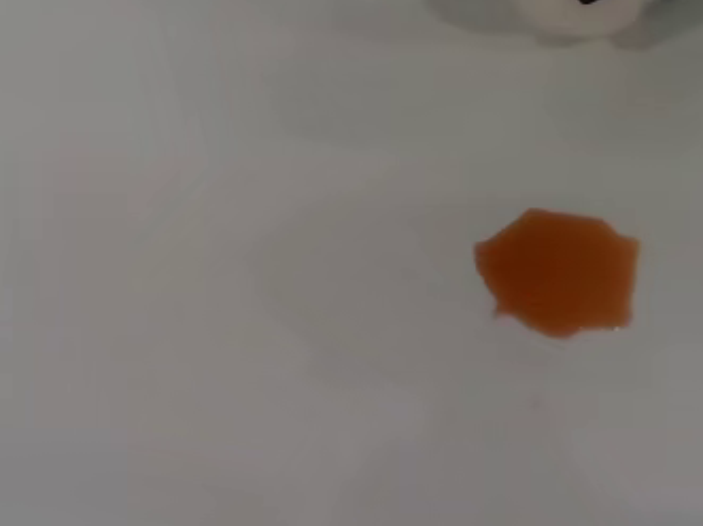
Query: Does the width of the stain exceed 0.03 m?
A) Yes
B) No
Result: A
